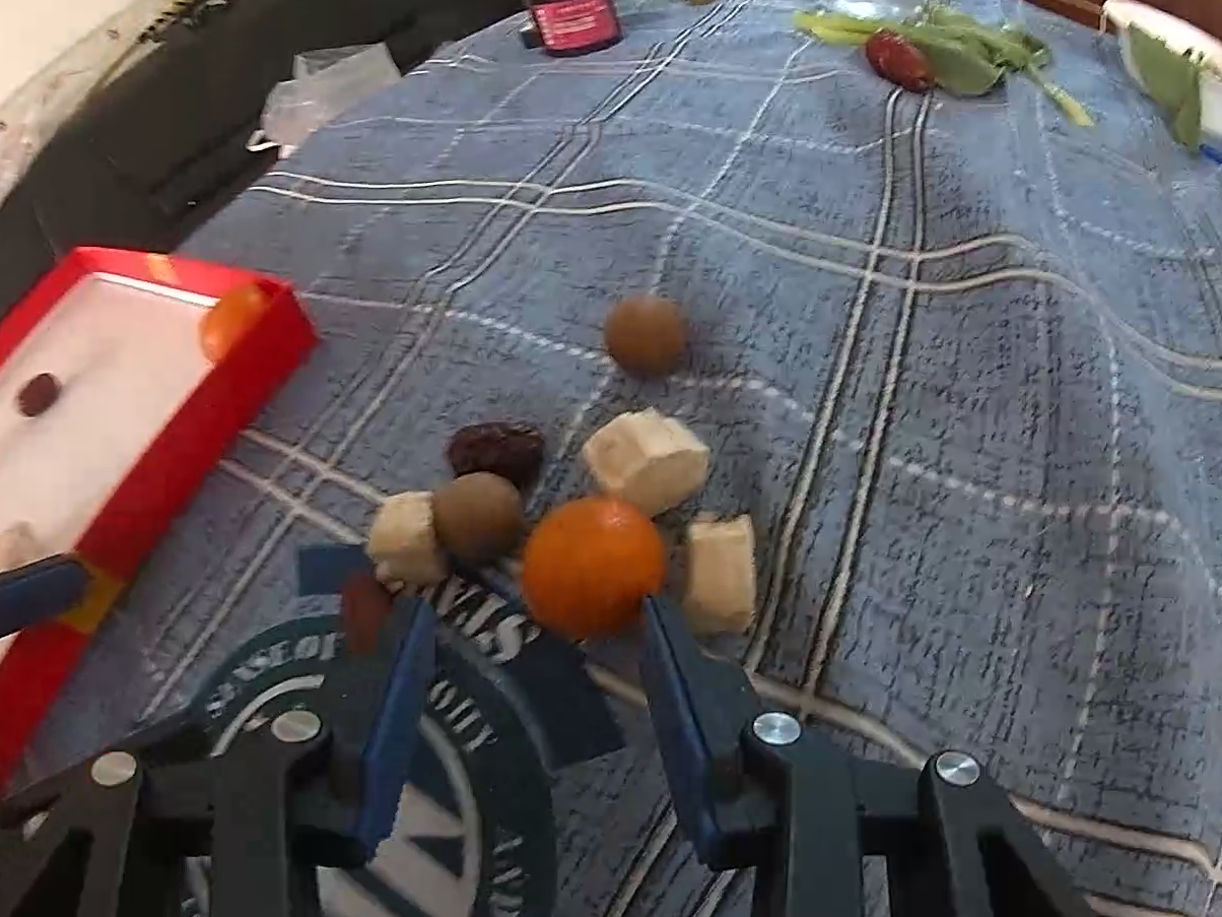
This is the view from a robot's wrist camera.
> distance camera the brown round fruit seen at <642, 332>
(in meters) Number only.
0.165
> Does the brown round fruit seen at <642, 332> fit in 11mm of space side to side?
No.
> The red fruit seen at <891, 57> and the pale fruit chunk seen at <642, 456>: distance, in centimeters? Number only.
28.0
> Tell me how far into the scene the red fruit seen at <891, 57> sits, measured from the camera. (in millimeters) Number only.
233
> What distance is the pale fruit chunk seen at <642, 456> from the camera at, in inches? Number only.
5.2
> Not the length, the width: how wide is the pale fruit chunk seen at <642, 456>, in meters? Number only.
0.025
